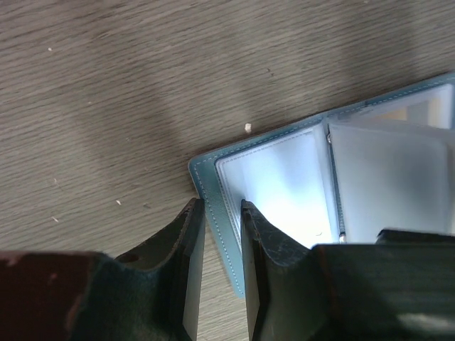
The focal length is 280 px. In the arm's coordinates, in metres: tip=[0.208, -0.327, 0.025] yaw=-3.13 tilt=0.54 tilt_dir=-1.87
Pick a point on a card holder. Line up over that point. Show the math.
Card holder: pixel (297, 168)
Going straight down, the gripper lands at: (219, 199)
Gap right in the picture ≈ 0.043 m
Gap up in the picture ≈ 0.017 m
Picture right, in the arm's axes = (cos(yaw), sin(yaw)) = (cos(-3.13), sin(-3.13)) = (-1.000, -0.012)
Picture up, in the arm's axes = (-sin(yaw), cos(yaw)) = (0.012, -1.000)
Move = gap right × picture right + gap up × picture up = 0.043 × (-1.000, -0.012) + 0.017 × (0.012, -1.000) = (-0.043, -0.018) m
New position = tip + move = (0.208, -0.327) + (-0.043, -0.018) = (0.165, -0.345) m
Distance to move = √((-0.043)² + (-0.018)²) = 0.047 m
Already lined up (within 0.02 m)? 0.047 ≥ 0.02, so no
